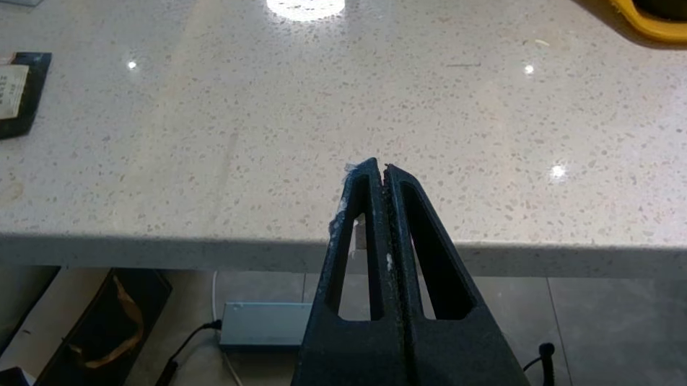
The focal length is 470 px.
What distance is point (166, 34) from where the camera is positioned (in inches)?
14.53

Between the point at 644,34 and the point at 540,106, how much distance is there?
0.12 meters

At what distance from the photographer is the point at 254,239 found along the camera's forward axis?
0.26 meters

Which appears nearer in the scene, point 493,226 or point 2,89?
point 493,226

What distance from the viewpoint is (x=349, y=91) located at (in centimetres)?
32.5

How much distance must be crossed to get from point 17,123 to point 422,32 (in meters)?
0.30

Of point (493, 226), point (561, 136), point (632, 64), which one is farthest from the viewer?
point (632, 64)

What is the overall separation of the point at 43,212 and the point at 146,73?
12.7 centimetres

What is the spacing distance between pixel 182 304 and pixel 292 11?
0.98 m

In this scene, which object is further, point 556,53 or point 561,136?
point 556,53

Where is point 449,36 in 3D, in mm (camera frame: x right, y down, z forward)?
(82, -122, 362)

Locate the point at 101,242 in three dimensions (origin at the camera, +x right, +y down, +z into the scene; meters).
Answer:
(-0.141, 0.028, 0.266)

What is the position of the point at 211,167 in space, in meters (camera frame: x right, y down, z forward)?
(-0.082, -0.016, 0.287)

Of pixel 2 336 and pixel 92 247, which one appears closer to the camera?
pixel 92 247

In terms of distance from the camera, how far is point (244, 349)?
1.05 meters

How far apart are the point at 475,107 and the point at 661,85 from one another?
13.4cm

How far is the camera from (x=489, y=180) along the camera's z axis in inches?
10.89

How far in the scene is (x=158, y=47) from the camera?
360 millimetres

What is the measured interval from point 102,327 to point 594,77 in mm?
1019

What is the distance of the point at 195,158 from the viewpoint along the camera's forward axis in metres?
0.29

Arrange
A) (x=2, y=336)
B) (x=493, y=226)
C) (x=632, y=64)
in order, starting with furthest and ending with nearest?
(x=2, y=336)
(x=632, y=64)
(x=493, y=226)

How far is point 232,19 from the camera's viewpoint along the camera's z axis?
1.247ft

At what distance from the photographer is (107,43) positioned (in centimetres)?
36.5
